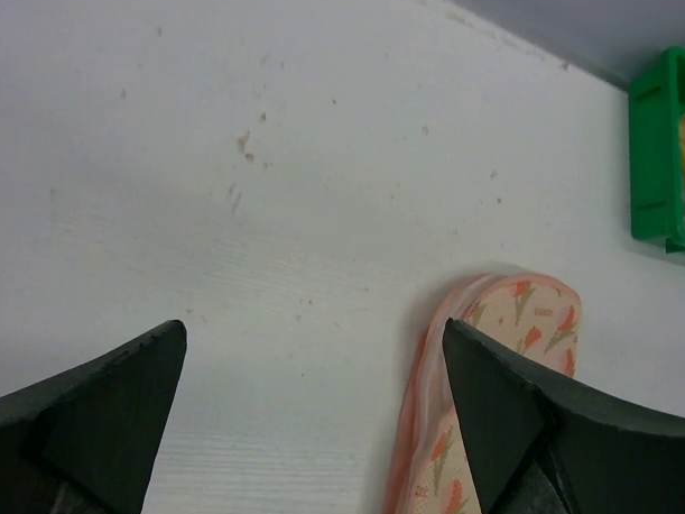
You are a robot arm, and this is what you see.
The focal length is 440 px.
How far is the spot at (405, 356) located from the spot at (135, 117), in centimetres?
around 29.1 cm

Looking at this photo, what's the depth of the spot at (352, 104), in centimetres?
around 40.2 cm

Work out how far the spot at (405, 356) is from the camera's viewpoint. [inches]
around 15.1 in

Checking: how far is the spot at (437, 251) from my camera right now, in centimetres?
around 41.4 cm

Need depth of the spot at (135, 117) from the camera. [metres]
around 0.327 m

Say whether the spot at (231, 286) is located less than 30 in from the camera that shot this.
yes

